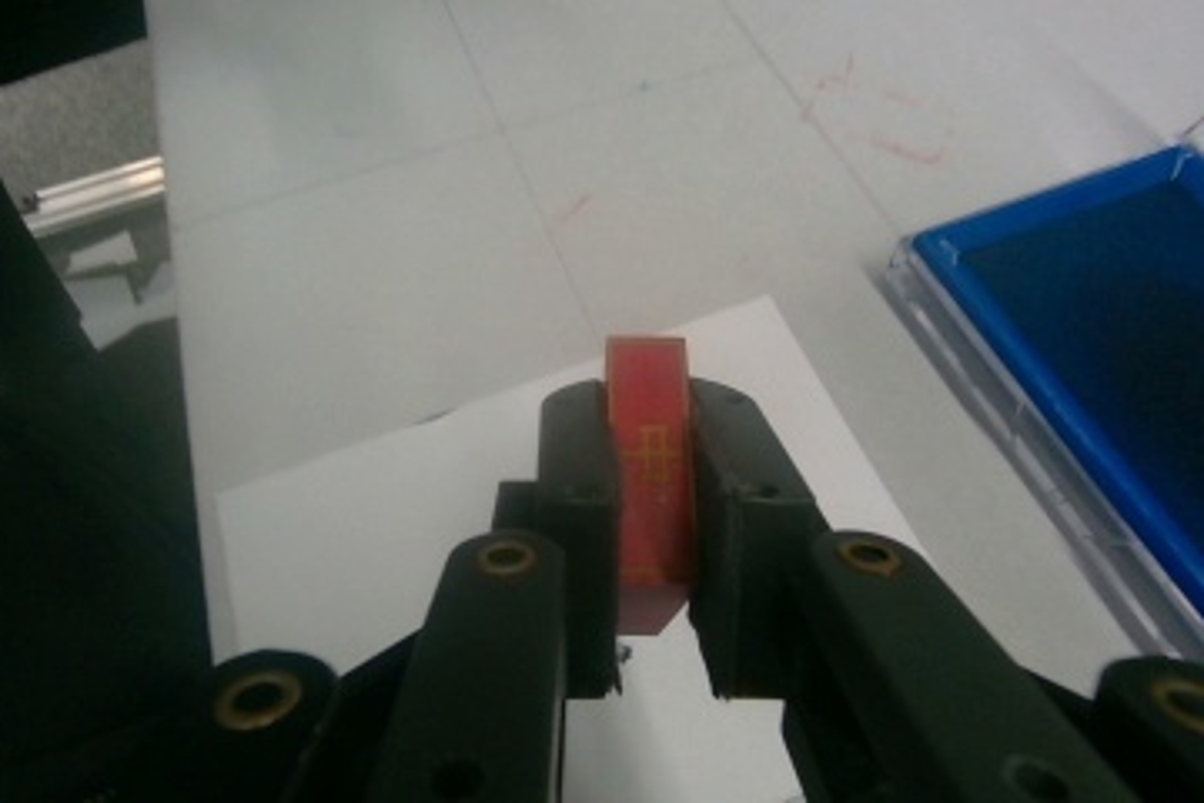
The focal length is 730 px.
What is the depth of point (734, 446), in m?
0.087
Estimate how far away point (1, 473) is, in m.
0.209
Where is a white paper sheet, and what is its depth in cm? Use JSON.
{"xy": [346, 526], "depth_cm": 17.1}
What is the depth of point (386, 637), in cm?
15.8
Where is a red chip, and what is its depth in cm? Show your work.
Location: (650, 393)
Edges: (645, 341), (661, 631)
Size in the image = √((661 − 645)² + (631 − 341)²) = 290 px
True size ≈ 4.1 cm
Depth = focal length × true size / size in the image = 730 × 4.1 / 290 = 10.3 cm
